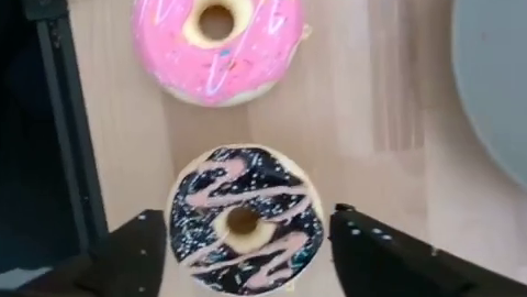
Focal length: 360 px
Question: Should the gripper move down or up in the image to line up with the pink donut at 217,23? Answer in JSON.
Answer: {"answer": "up"}

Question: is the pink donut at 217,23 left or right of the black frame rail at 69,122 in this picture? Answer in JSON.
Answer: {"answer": "right"}

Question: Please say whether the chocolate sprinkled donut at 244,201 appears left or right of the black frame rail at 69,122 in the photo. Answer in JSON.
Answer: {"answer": "right"}

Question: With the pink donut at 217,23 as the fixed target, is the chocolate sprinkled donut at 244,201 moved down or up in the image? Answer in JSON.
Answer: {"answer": "up"}

